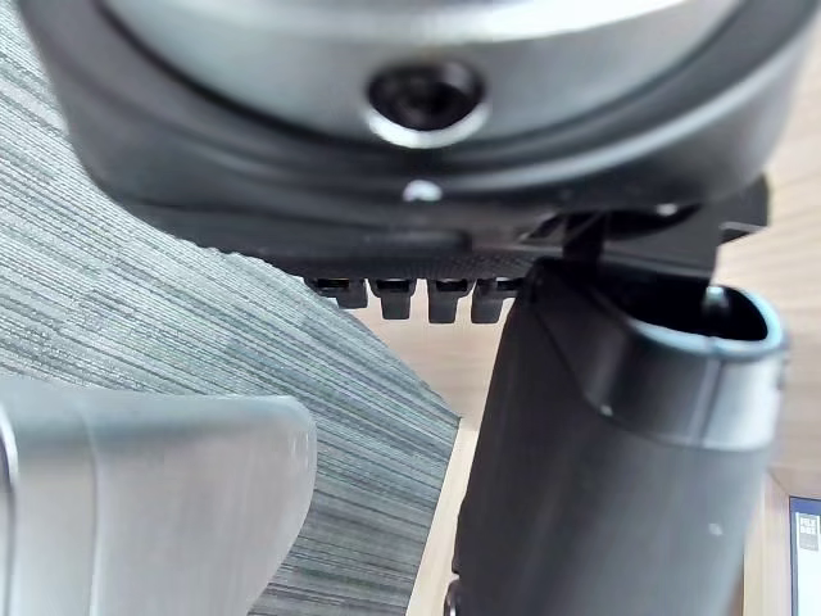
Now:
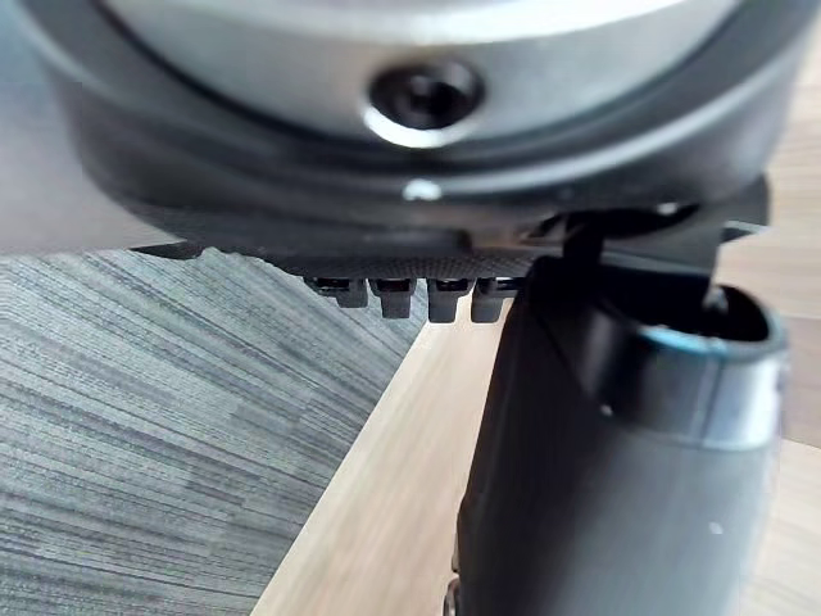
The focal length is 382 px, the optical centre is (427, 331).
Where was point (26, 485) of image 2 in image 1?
out of view
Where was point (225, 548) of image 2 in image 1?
out of view
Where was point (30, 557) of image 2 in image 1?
out of view
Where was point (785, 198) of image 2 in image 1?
[787, 391]
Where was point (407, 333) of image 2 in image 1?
[428, 500]
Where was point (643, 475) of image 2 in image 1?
moved
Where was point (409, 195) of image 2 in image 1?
moved
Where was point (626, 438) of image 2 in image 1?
on the gripper
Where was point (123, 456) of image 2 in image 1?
out of view
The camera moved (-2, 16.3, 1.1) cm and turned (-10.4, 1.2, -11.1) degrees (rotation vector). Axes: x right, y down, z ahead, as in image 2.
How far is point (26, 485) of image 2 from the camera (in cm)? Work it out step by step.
Match in image 1: out of view, so can't triangulate
Depth by eye ≈ 40.2 cm
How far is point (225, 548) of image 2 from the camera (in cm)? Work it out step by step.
Match in image 1: out of view, so can't triangulate
Depth by eye ≈ 56.6 cm
